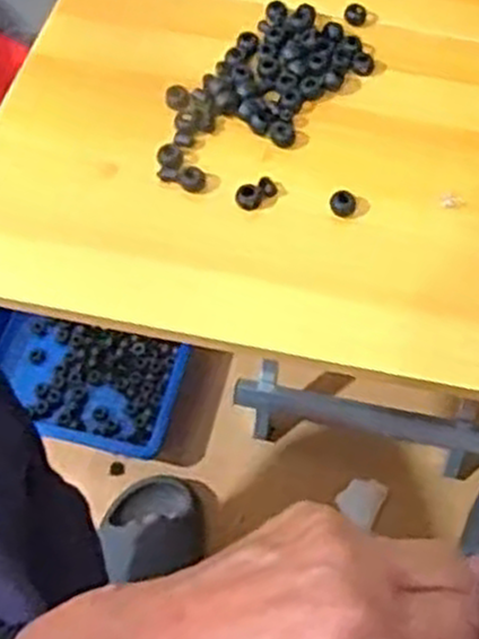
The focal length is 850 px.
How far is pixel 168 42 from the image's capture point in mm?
601

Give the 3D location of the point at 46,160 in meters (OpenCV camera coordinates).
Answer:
(-0.123, -0.104, 0.561)

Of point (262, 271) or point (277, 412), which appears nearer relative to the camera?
point (262, 271)

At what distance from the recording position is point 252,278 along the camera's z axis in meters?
0.54

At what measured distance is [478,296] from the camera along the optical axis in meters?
0.52

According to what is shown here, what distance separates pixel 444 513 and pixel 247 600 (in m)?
0.65

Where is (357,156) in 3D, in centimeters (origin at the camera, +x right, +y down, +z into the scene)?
(8.1, -11.2, 56.8)

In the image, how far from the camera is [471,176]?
556 millimetres

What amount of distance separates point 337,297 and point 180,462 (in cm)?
47.8

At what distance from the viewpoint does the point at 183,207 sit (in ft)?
1.82

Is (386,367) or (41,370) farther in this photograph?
(41,370)

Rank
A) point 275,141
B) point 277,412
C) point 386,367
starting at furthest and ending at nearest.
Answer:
point 277,412 > point 275,141 > point 386,367

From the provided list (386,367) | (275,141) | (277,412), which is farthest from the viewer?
(277,412)

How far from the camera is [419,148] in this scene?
0.57 m

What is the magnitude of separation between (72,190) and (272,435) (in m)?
0.49

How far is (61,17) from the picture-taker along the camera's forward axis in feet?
2.05

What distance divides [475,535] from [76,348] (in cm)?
49.2

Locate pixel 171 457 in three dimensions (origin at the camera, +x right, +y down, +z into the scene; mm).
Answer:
(-72, 149, 968)

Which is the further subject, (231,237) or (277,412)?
(277,412)

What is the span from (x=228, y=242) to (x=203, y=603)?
27.7 cm

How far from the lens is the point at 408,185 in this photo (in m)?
0.56

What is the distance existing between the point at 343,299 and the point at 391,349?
44 millimetres

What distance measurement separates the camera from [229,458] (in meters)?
0.97
